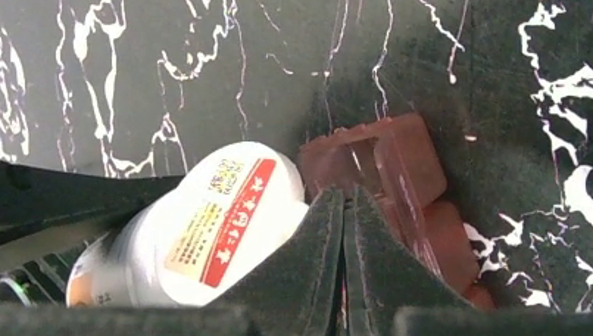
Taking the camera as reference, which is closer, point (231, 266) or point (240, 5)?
point (231, 266)

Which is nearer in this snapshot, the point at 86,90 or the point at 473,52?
the point at 473,52

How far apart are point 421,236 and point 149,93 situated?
16.2 cm

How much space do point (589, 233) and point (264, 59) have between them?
0.123 metres

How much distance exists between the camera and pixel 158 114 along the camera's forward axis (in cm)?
29.3

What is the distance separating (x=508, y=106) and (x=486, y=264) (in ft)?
0.171

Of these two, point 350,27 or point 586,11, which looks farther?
point 350,27

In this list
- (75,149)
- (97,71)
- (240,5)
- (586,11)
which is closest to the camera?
(586,11)

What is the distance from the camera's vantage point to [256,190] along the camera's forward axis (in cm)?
14.9

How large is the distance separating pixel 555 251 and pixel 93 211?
130 mm

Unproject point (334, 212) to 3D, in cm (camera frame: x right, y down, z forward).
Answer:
(0.8, 0.8, 12.4)

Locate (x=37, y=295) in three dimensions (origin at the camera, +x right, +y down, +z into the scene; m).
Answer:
(-0.185, 0.091, 0.484)

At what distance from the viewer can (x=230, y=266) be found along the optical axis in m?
0.143

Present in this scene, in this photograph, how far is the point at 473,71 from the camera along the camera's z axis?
6.65 inches

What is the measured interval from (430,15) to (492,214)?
60mm

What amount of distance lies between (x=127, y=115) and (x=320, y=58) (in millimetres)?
139

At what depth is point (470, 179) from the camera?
18.3 cm

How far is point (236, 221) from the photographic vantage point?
146mm

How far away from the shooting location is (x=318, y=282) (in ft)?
0.296

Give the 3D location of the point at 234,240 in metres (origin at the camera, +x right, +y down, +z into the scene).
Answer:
(-0.013, 0.016, 0.144)

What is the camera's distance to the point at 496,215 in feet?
0.596

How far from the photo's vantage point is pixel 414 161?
0.178 m

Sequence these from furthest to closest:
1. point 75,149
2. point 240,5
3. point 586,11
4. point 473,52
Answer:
point 75,149
point 240,5
point 473,52
point 586,11
